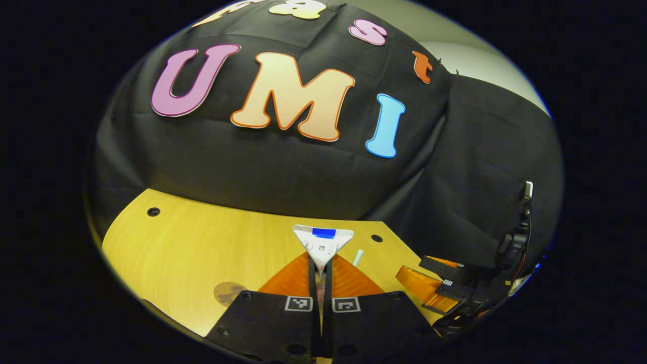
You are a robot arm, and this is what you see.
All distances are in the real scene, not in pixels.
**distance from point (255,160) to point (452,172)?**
approximately 32.8 in

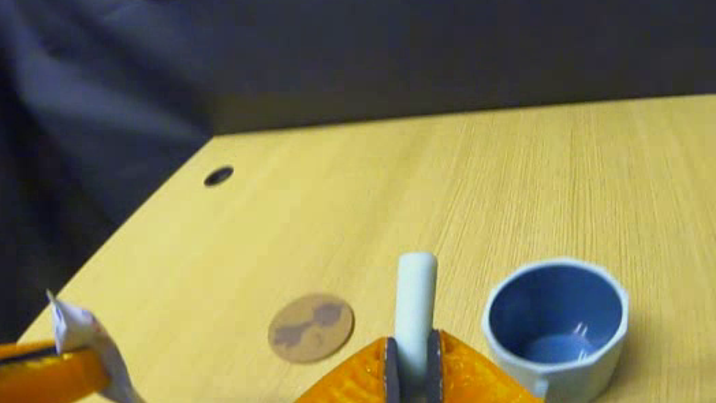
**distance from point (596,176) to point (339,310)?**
approximately 12.0 in

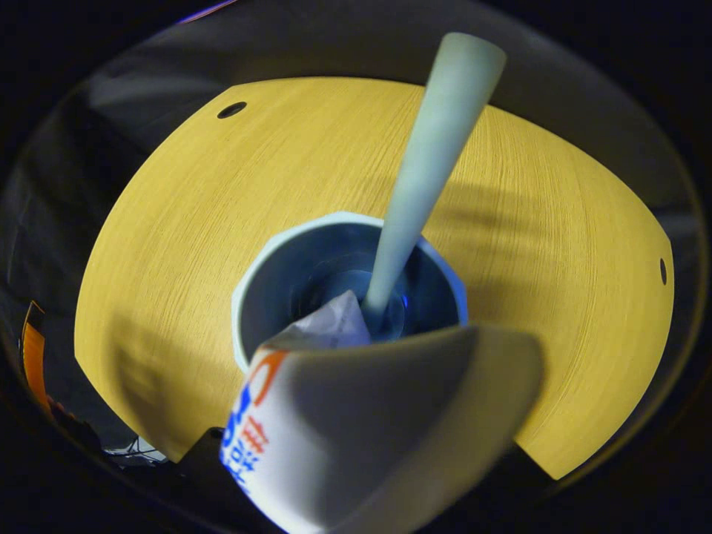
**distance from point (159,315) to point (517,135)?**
approximately 20.5 in

